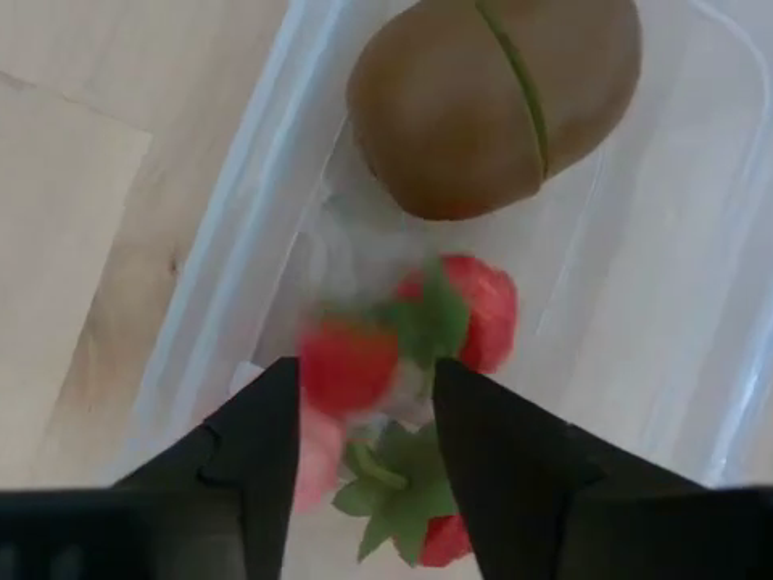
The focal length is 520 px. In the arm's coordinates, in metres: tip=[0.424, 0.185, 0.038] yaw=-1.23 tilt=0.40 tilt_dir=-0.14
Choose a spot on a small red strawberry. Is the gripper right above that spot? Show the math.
Small red strawberry: at (348, 366)
Where the gripper would land: (360, 379)
Gap right in the image ≈ -0.003 m
Gap up in the image ≈ 0.003 m
Image right, in the arm's axes = (cos(yaw), sin(yaw)) = (cos(-1.23), sin(-1.23)) = (0.334, -0.942)
Image up, in the arm's axes = (-sin(yaw), cos(yaw)) = (0.942, 0.334)
Move = gap right × image right + gap up × image up = -0.003 × (0.334, -0.942) + 0.003 × (0.942, 0.334) = (0.002, 0.004) m
New position = tip + move = (0.424, 0.185) + (0.002, 0.004) = (0.426, 0.189) m
Length of the move = √(0.002² + 0.004²) = 0.004 m
Lined up (within 0.02 m)? 0.004 < 0.02, so yes
